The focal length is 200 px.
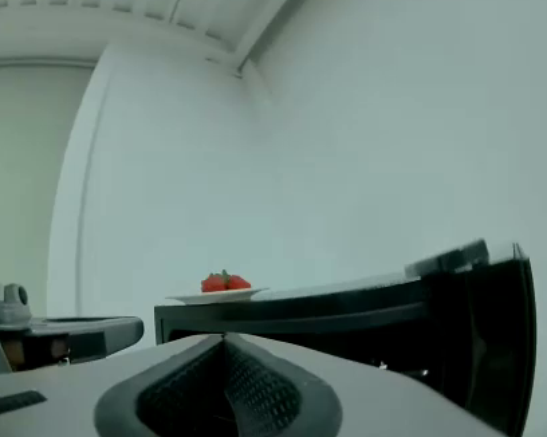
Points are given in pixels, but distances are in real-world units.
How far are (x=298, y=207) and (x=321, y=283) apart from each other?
0.41m

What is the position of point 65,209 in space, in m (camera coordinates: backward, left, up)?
(-0.466, 0.684, 0.045)

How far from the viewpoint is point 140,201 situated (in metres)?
0.67

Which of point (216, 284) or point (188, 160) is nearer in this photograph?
point (216, 284)

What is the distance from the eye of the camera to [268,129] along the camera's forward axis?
50.33 inches

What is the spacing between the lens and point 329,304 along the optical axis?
0.582 feet

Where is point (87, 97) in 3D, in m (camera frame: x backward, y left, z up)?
(-0.641, 0.827, 0.606)

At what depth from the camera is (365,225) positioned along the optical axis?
34.84 inches

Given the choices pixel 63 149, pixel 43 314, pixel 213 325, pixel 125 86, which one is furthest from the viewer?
pixel 125 86

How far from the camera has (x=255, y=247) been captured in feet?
3.08

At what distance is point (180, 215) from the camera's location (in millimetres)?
757

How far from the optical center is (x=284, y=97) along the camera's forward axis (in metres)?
1.24

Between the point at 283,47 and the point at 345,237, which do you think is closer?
the point at 345,237

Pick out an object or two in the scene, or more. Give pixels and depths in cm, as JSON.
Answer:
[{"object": "plate", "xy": [224, 295], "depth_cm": 23.8}]

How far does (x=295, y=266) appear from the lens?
106.7cm

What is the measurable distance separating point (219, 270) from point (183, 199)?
333 millimetres

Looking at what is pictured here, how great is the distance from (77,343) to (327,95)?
1.28 m

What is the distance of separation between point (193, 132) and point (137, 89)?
408mm
